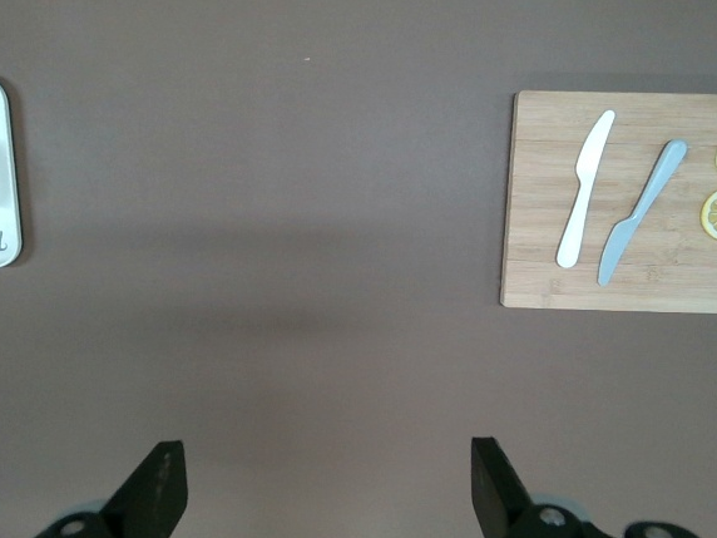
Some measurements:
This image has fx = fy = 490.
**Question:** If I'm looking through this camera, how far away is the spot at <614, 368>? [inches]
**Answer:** 22.5 inches.

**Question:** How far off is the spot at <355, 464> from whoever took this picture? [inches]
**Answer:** 23.8 inches.

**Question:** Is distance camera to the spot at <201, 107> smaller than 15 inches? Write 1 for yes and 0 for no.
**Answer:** 0

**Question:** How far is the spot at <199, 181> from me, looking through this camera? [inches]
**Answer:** 21.9 inches.

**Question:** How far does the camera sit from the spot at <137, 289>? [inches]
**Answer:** 22.8 inches.

